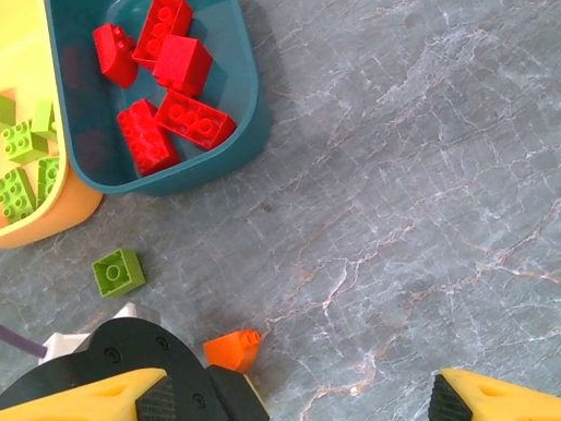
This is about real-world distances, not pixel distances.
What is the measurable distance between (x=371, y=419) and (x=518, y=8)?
328mm

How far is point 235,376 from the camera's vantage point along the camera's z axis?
290mm

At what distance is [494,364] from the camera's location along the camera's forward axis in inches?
11.01

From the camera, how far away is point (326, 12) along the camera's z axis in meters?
0.371

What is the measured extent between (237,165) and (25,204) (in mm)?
218

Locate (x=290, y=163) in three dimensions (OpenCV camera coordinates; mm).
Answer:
(9, -39, 355)

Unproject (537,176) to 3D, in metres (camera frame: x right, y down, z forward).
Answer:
(0.183, -0.024, 0.295)

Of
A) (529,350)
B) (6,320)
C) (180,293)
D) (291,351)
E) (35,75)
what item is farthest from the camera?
(35,75)

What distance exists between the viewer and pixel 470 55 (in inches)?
12.84

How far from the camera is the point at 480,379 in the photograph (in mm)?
81

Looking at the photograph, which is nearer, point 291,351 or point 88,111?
point 291,351

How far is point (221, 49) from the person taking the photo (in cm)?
39.4

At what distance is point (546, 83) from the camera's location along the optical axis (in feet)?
1.001

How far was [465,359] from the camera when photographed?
286 millimetres

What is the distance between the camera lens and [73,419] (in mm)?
69

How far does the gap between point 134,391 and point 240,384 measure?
0.748 ft

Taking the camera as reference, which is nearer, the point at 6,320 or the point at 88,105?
the point at 88,105

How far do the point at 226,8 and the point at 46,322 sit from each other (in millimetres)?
335

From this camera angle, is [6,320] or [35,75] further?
[35,75]

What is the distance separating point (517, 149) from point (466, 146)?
0.116ft

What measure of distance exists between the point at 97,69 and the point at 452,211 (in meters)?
0.334

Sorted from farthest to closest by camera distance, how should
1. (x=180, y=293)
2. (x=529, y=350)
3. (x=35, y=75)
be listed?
1. (x=35, y=75)
2. (x=180, y=293)
3. (x=529, y=350)

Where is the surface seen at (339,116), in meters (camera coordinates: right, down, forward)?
(0.049, -0.077, 0.349)
